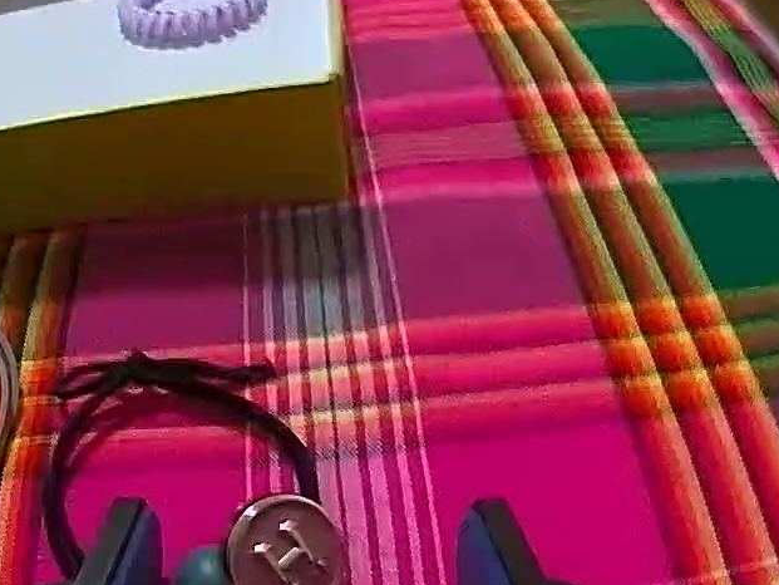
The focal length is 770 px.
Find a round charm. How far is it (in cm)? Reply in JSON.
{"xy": [284, 550], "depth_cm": 11.6}
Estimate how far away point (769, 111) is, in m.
0.19
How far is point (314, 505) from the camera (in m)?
0.12
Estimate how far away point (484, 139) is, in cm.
19.1
